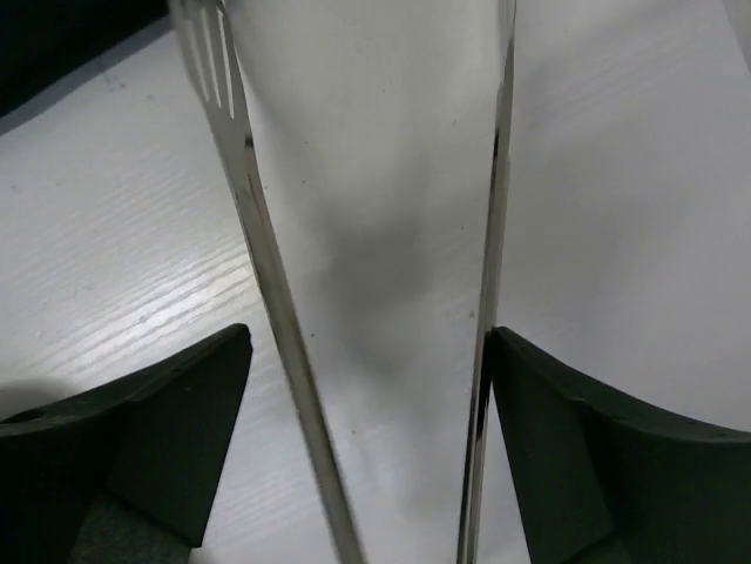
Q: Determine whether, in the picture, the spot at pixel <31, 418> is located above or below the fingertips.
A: Below.
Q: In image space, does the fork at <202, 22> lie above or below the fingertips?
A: Above.
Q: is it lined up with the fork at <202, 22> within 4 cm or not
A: No.
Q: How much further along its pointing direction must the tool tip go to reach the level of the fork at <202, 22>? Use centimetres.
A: 10.6 cm.
